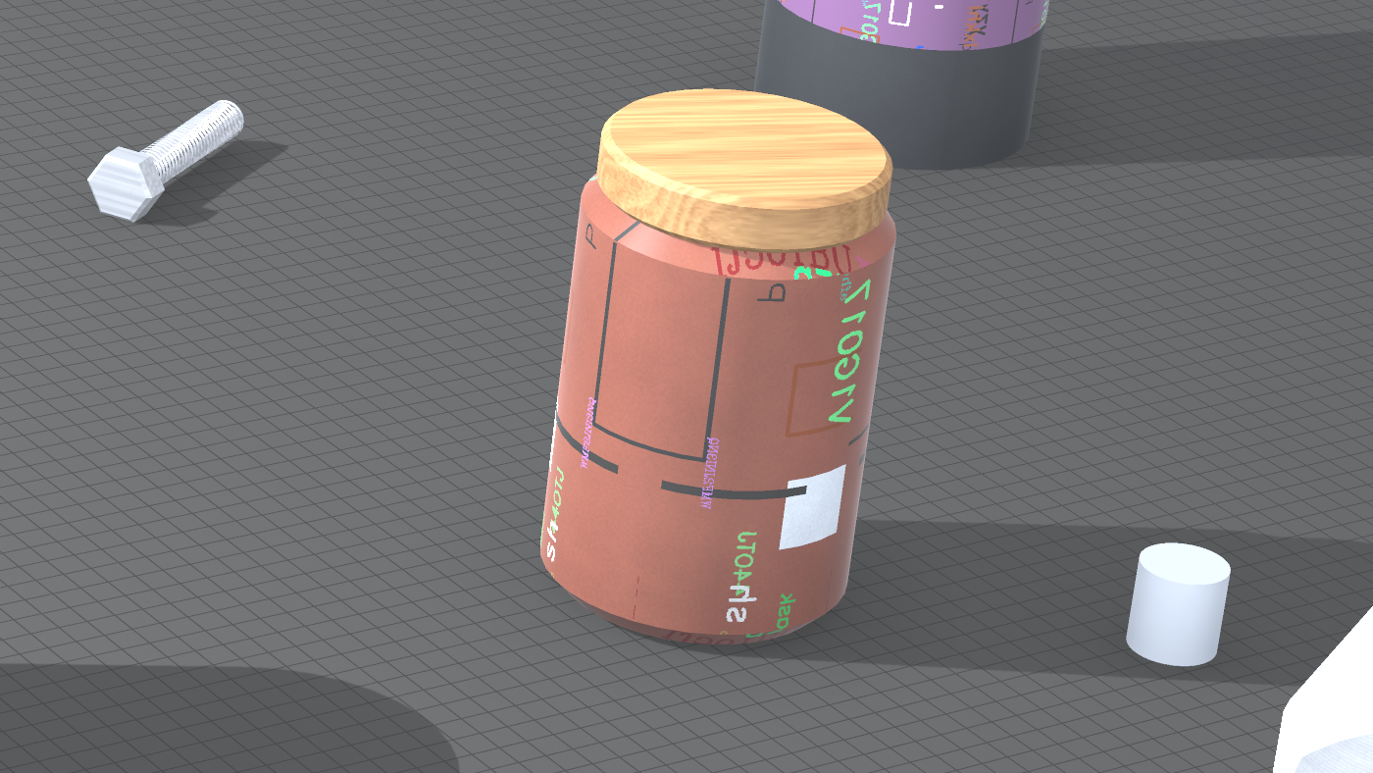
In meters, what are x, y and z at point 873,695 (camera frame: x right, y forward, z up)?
(0.048, 1.621, -0.079)

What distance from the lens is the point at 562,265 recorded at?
6.063ft

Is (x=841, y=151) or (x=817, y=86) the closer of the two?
(x=841, y=151)

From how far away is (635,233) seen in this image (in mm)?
1596

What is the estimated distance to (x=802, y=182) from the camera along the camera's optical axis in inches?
62.79

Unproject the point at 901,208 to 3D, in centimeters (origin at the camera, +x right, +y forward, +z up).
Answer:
(6.6, 191.7, 5.4)

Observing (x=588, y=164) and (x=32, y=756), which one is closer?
(x=32, y=756)

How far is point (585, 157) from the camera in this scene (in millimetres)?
1925

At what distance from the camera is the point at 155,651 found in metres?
1.597

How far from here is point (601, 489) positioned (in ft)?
5.323

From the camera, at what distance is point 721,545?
1.617m

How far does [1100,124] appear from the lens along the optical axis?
199.9 cm

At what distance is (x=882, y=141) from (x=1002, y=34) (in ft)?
0.163

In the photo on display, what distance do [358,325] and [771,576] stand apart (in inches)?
8.41

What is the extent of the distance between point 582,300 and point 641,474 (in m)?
0.047

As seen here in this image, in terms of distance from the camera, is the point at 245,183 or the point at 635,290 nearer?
the point at 635,290

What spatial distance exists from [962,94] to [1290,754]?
2.067 feet
